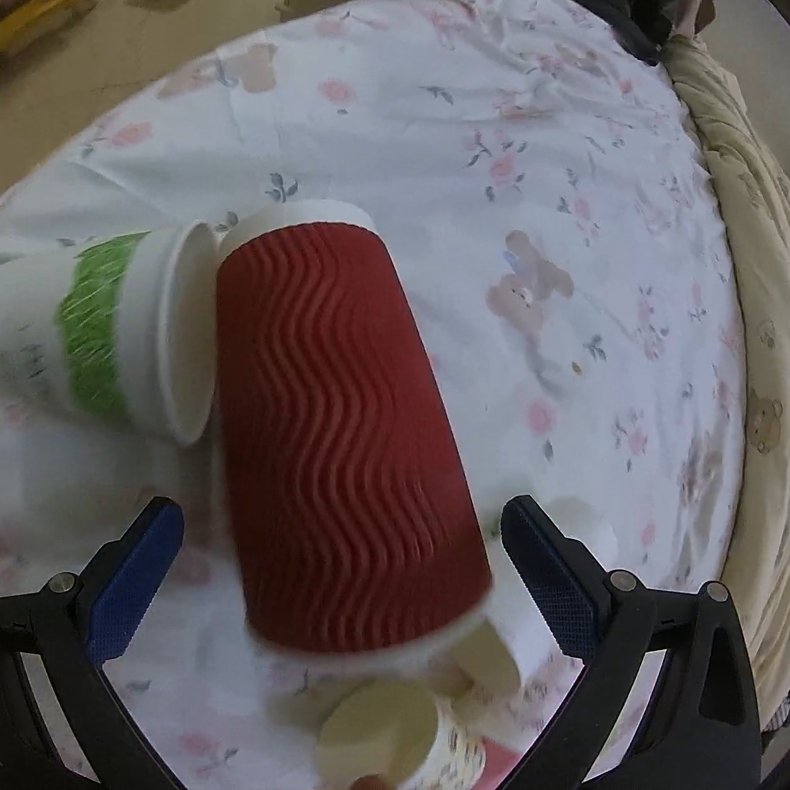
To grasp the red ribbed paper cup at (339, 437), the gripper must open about 63mm.
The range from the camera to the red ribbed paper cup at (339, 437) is 91mm.
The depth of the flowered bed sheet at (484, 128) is 180mm.
